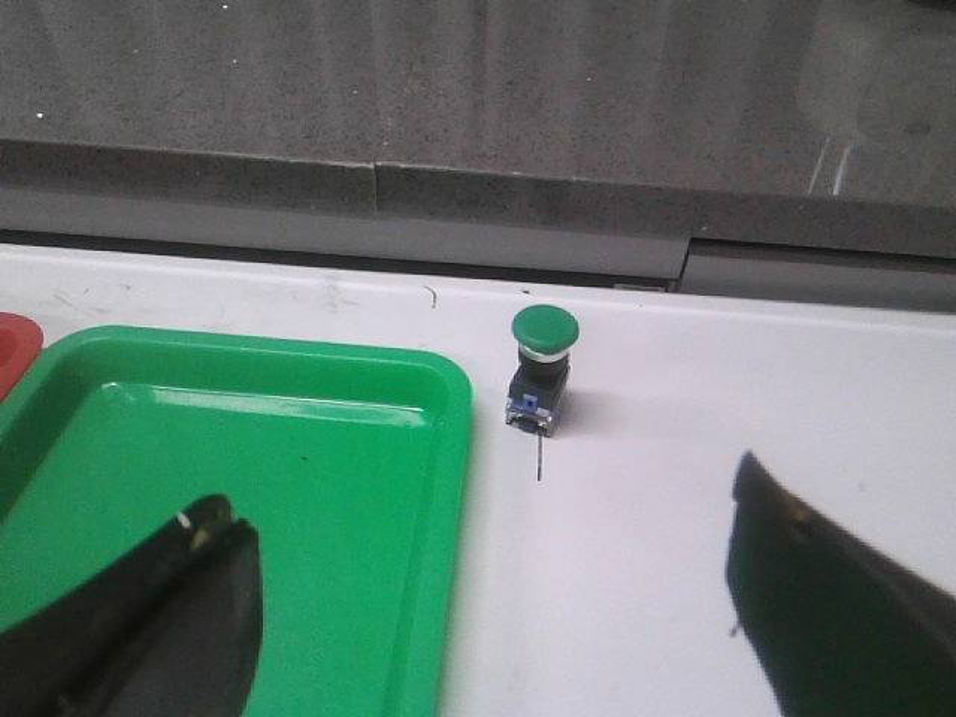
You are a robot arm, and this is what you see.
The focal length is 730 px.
Q: What does the green cap near (545,329) measure across, in mm?
A: A gripper closing on the green cap near (545,329) needs an opening of about 37 mm.
Q: Give the depth of the red tray near (27,332) relative to the camera. (in mm)
A: Relative to the camera, the red tray near (27,332) sits at a depth of 459 mm.
Q: I'd like to know the distance between the green tray near (333,444) and the green cap near (545,329). (in mm)
A: The green tray near (333,444) and the green cap near (545,329) are 143 mm apart.
